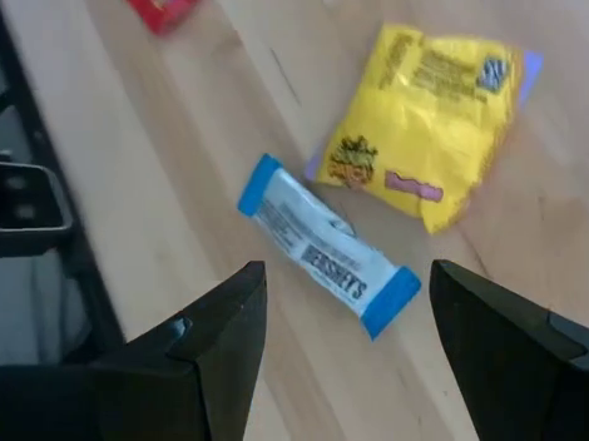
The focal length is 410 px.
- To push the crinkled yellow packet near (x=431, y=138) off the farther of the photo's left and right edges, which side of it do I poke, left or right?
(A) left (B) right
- B
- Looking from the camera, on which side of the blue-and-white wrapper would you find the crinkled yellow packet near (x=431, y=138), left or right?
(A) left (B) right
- B
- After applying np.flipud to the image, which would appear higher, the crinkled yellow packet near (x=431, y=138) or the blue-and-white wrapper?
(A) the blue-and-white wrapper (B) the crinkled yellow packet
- A
